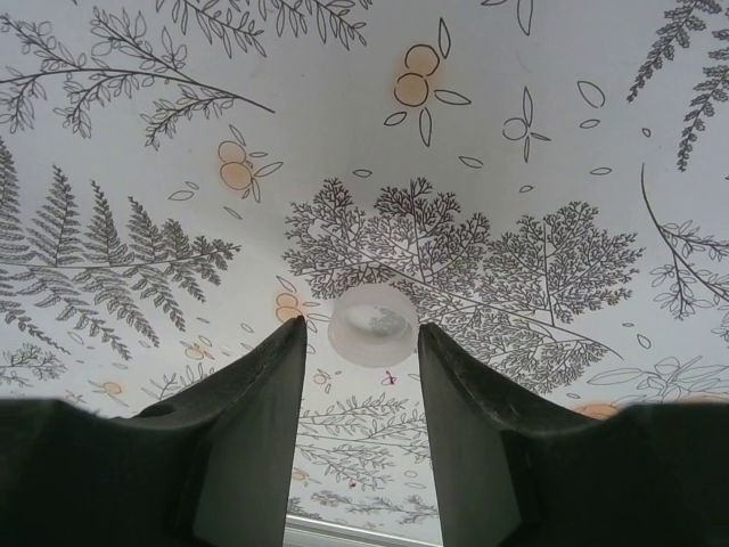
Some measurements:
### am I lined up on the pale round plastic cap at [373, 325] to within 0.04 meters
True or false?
true

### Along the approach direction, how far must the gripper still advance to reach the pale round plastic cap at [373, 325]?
15 millimeters

